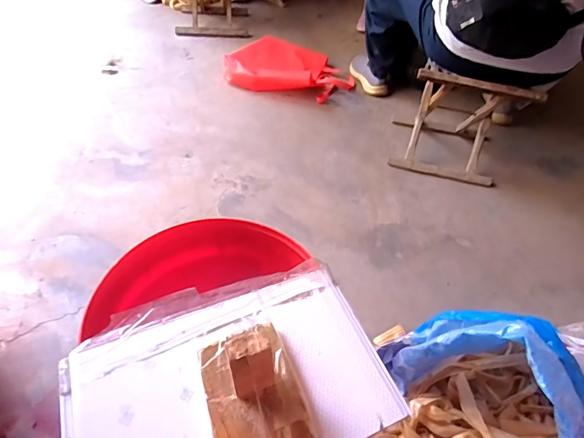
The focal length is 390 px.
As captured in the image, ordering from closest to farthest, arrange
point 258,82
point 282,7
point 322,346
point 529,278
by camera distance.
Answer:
point 322,346 → point 529,278 → point 258,82 → point 282,7

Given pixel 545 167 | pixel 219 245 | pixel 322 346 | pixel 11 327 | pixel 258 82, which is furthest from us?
pixel 258 82

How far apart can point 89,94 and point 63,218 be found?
0.573 m

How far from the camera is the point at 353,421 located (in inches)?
14.90

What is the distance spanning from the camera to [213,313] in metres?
0.450

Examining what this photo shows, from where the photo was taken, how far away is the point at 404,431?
25.22 inches

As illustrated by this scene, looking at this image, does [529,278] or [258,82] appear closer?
[529,278]

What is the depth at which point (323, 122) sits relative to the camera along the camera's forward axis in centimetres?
132.0

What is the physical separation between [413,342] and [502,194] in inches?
25.53

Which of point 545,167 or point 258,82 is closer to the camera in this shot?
point 545,167

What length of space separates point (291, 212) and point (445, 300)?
0.437 m

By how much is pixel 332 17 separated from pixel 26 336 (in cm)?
183.1

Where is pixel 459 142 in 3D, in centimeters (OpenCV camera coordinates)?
(55.1, -25.2, 128.4)

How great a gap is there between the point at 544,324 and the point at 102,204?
0.971 m

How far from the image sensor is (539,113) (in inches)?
60.72

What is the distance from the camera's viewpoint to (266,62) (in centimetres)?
144.0

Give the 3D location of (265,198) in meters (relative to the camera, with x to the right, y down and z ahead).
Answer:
(-0.073, -0.055, 1.070)

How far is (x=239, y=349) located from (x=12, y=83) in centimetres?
143.8

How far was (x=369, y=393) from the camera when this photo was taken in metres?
0.396

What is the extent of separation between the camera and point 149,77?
143.5 centimetres

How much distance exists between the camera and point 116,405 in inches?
14.70

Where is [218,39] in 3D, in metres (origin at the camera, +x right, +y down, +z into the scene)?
(-0.313, -0.761, 1.650)

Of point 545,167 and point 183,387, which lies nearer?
point 183,387
